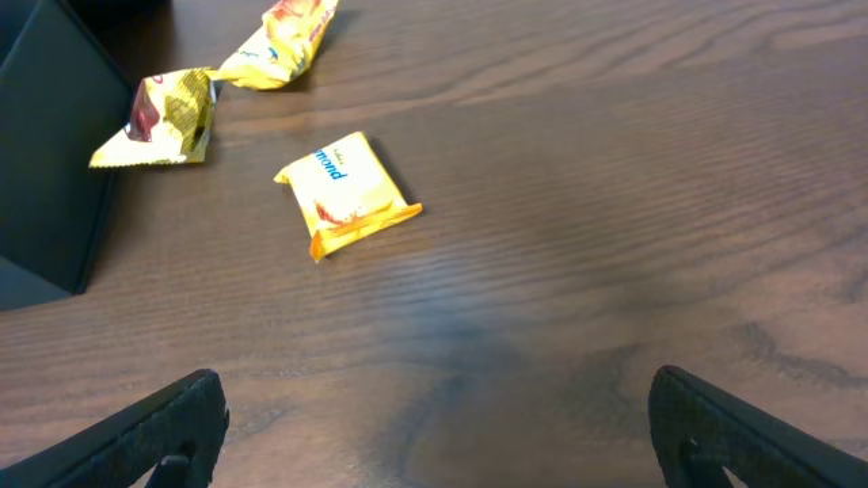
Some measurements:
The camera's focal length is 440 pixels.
1. Pushing the yellow snack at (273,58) from its right side in the image, would it travel toward the middle or the edge of the photo? Return JSON.
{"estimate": "the edge"}
2. If this photo were flipped top to bottom, which half would the yellow snack appear in, left or right? Return JSON.
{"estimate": "left"}
